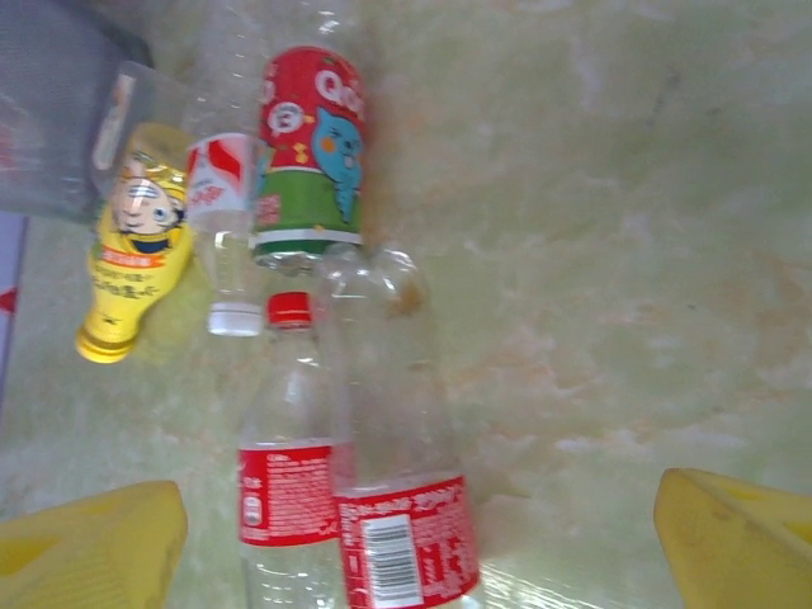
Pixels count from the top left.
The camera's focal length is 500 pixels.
Straight-line range from the fingertips to the yellow bottle located at [135, 242]: 33 centimetres.
